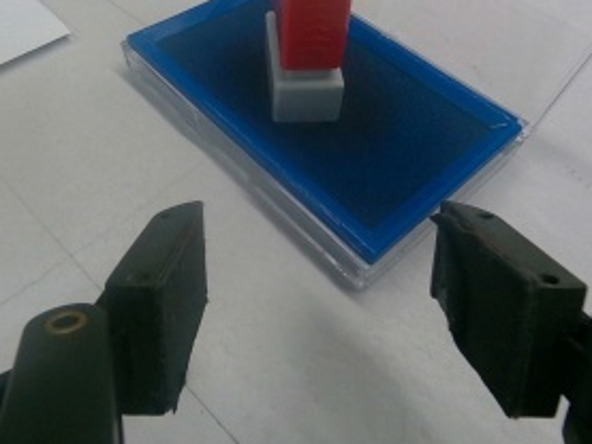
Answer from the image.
Operator: Compare the depth of the spot at pixel (351,28) and the spot at pixel (45,299); which is closer to the camera?
Robot: the spot at pixel (45,299)
Operator: Looking at this photo, what's the depth of the spot at pixel (552,393), in centimetres?
Robot: roughly 7.4 cm
Operator: For this image, determine the depth of the spot at pixel (296,297). Report lengths in centimetres.
Robot: roughly 14.3 cm
Operator: How distant is the spot at pixel (379,255) from the spot at pixel (351,28), in centimetres?
Robot: roughly 10.6 cm
Operator: Say which is more distant from the camera: the spot at pixel (159,24) or the spot at pixel (379,255).
Robot: the spot at pixel (159,24)
Operator: Need depth of the spot at pixel (296,381) from the camera. Report lengths in centimetres.
Robot: roughly 13.0 cm
